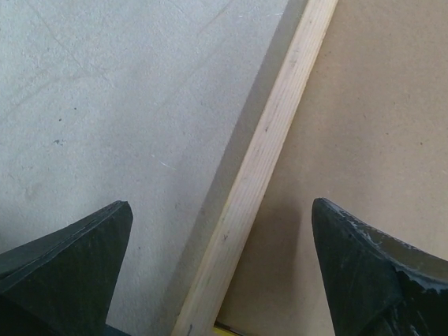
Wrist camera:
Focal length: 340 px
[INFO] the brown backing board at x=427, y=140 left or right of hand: Right.
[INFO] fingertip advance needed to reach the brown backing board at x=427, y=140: 0.045 m.
